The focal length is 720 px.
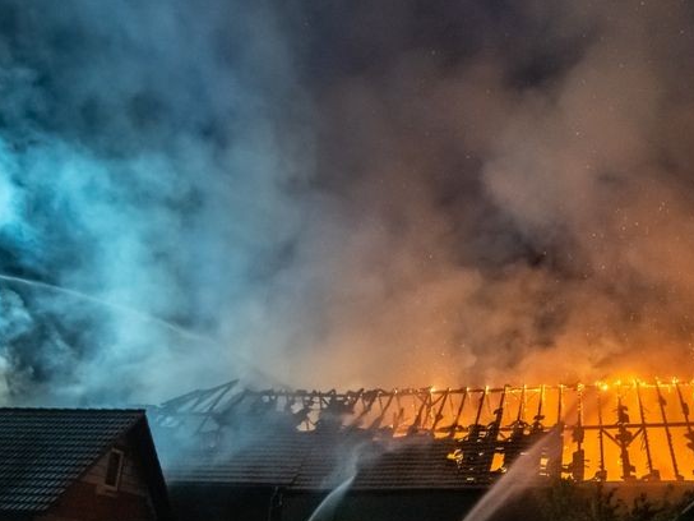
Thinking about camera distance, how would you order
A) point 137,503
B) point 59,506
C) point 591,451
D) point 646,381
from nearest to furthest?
1. point 59,506
2. point 137,503
3. point 591,451
4. point 646,381

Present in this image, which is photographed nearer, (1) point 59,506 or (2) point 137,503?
(1) point 59,506

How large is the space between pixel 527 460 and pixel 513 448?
2.51 ft

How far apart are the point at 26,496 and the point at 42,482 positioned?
57 centimetres

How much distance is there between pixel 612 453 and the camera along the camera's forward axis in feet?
85.9

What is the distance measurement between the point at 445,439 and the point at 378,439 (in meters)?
2.63

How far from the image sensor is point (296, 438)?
27.3 meters

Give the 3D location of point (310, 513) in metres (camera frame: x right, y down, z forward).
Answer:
(-1.15, 8.50, 23.60)

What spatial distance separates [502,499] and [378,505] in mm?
4037

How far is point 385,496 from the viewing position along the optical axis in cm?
2318

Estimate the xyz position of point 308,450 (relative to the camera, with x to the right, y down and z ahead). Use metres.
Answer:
(-1.37, 7.11, 26.41)

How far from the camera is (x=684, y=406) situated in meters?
28.5

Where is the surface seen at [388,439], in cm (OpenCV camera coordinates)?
(164, 690, 2689)

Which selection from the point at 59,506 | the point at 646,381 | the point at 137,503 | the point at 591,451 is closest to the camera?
the point at 59,506

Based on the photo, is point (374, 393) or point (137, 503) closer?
point (137, 503)

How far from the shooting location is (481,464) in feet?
77.7

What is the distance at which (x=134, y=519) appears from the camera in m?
22.1

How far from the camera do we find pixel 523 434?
25.2 m

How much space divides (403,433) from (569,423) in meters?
7.06

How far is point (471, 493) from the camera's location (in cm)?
2241

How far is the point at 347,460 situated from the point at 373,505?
8.07ft

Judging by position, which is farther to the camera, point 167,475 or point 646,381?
point 646,381

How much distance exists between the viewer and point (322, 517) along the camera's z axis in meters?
23.4
